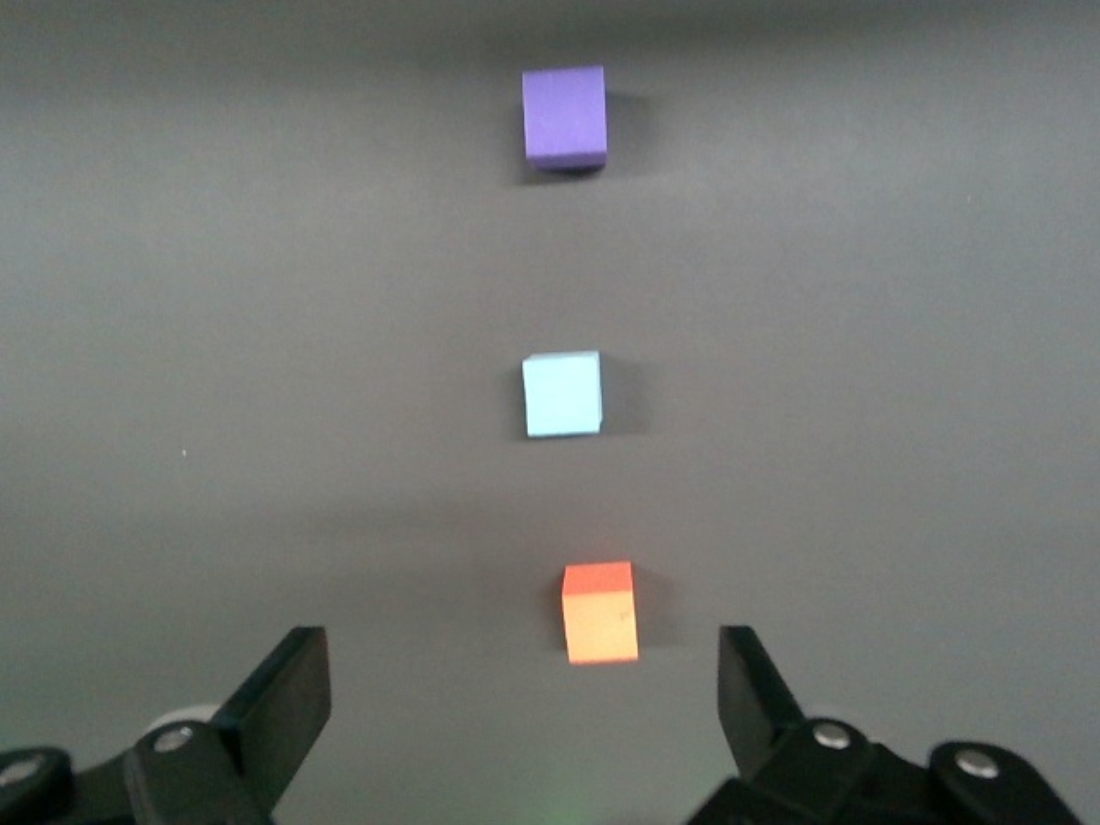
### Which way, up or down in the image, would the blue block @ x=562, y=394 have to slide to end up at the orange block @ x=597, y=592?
Down

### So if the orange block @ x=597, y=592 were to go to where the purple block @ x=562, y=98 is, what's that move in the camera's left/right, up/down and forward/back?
0.030 metres to the left / 0.388 metres up / 0.076 metres back

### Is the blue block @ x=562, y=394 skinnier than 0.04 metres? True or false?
False

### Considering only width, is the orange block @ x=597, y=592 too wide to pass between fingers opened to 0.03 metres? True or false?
True

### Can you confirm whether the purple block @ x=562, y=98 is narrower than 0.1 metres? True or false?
True

